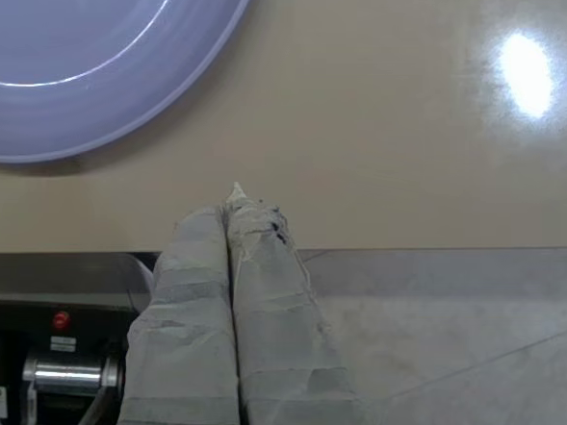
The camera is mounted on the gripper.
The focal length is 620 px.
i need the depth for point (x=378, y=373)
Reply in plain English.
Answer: Close to 127.0 cm.
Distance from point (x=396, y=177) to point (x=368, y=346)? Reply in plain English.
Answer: Roughly 102.3 cm.
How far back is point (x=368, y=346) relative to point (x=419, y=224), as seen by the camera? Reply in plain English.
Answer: Just about 97.3 cm.
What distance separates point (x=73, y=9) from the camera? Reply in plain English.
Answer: Around 25.4 cm.
